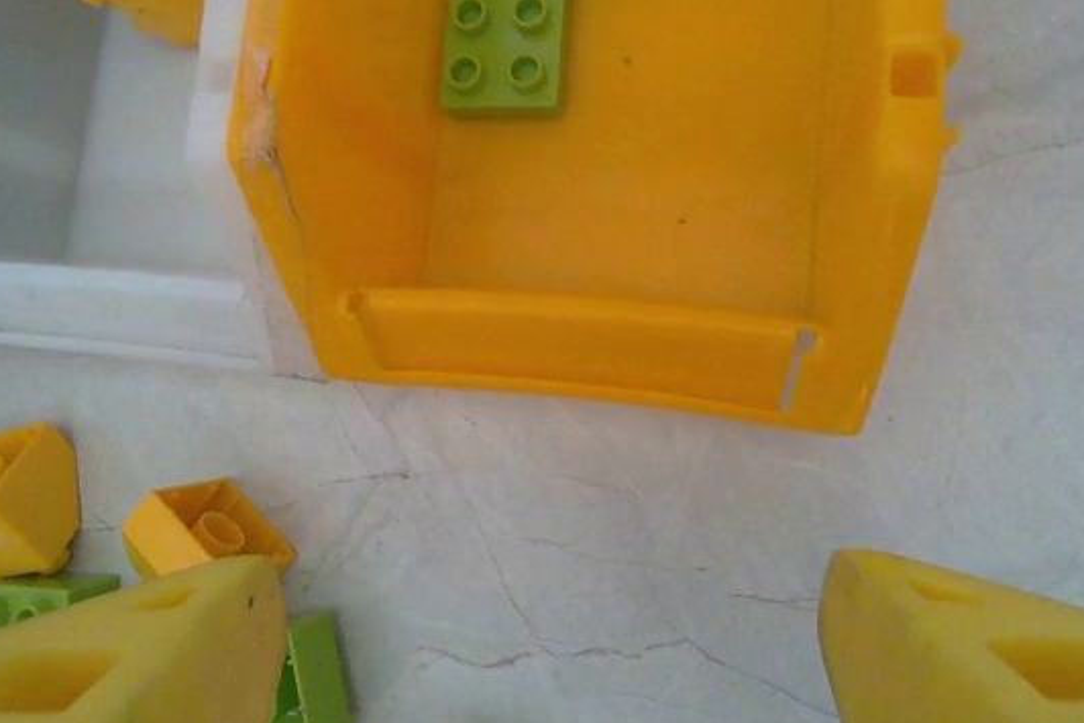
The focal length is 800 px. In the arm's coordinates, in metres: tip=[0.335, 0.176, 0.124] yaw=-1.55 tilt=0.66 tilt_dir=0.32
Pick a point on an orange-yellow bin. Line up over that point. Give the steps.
Orange-yellow bin: pixel (587, 343)
Where the gripper would land: (647, 509)
Error right in the image ≈ -0.006 m
Error up in the image ≈ 0.037 m
Image right, in the arm's axes = (cos(yaw), sin(yaw)) = (cos(-1.55), sin(-1.55)) = (0.021, -1.000)
Image up, in the arm's axes = (-sin(yaw), cos(yaw)) = (1.000, 0.021)
Move = error right × image right + error up × image up = -0.006 × (0.021, -1.000) + 0.037 × (1.000, 0.021) = (0.037, 0.007) m
Target = tip + move = (0.335, 0.176) + (0.037, 0.007) = (0.372, 0.183) m
Length of the move = √(0.037² + 0.007²) = 0.038 m
Lined up before the move (within 0.02 m)? 0.038 ≥ 0.02, so no
